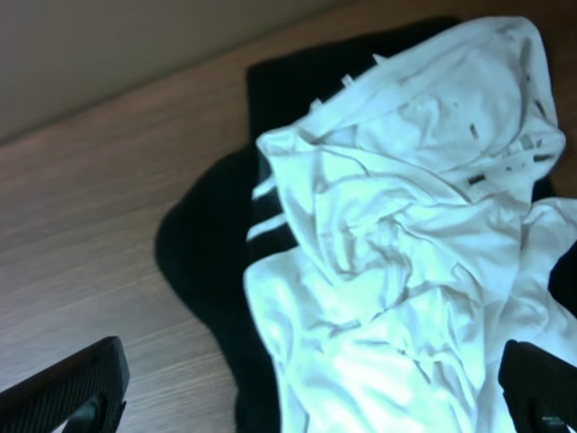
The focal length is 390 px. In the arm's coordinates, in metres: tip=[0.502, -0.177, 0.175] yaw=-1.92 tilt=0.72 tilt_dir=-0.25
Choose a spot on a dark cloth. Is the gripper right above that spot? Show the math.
Dark cloth: at (203, 254)
Going straight down, the gripper lands at: (344, 342)
Offset right in the image ≈ -0.104 m
Offset up in the image ≈ 0.061 m
Image right, in the arm's axes = (cos(yaw), sin(yaw)) = (cos(-1.92), sin(-1.92)) = (-0.342, -0.940)
Image up, in the arm's axes = (-sin(yaw), cos(yaw)) = (0.940, -0.342)
Move = offset right × image right + offset up × image up = -0.104 × (-0.342, -0.940) + 0.061 × (0.940, -0.342) = (0.093, 0.077) m
Goal = tip + move = (0.502, -0.177) + (0.093, 0.077) = (0.595, -0.100) m
Length of the move = √(0.093² + 0.077²) = 0.121 m
Lined up (within 0.02 m)? 0.121 ≥ 0.02, so no
